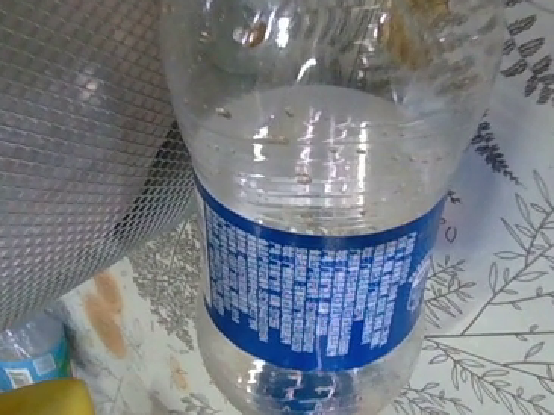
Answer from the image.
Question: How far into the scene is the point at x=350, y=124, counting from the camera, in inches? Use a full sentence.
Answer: The distance between the lens and the point at x=350, y=124 is 3.8 in.

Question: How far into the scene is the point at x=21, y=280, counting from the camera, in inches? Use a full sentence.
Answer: The distance between the lens and the point at x=21, y=280 is 6.5 in.

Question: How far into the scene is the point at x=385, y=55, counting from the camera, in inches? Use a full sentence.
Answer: The distance between the lens and the point at x=385, y=55 is 3.7 in.

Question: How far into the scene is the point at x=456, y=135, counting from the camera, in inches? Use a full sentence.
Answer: The distance between the lens and the point at x=456, y=135 is 4.3 in.

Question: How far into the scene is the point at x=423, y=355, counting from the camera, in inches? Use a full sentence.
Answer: The distance between the lens and the point at x=423, y=355 is 7.2 in.

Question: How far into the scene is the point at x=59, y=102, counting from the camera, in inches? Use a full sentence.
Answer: The distance between the lens and the point at x=59, y=102 is 5.4 in.

